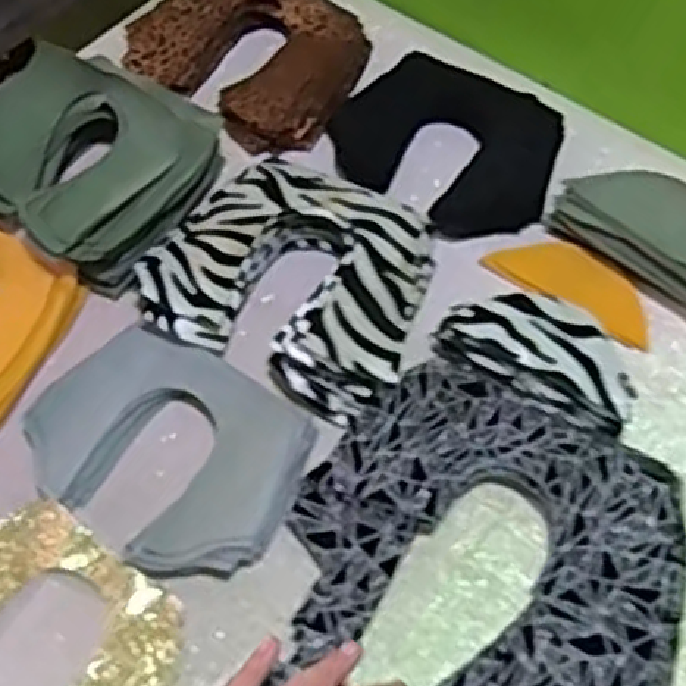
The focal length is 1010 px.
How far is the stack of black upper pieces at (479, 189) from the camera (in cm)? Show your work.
Endpoints: (331, 120), (545, 201)
True size ≈ 16.2 cm
Size in pixels = √((545 - 331)² + (201 - 120)²) = 229 px
Distance from the camera = focal length × true size / size in pixels = 1010 × 16.2 / 229 = 71.4 cm
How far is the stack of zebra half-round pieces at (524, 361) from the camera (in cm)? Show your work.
Endpoints: (450, 309), (634, 399)
True size ≈ 12.3 cm
Size in pixels = √((634 - 450)² + (399 - 309)²) = 205 px
Distance from the camera = focal length × true size / size in pixels = 1010 × 12.3 / 205 = 60.6 cm
